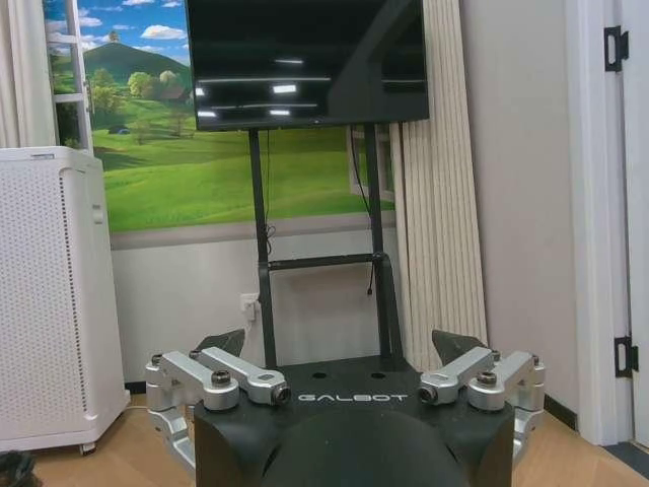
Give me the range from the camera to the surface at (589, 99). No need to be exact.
I'd say 37 in.

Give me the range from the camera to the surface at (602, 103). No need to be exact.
I'd say 38 in.

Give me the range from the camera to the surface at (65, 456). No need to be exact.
I'd say 44 in.

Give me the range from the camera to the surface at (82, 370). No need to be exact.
I'd say 41 in.

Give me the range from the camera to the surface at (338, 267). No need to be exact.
I'd say 60 in.

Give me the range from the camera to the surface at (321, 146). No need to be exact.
I'd say 58 in.

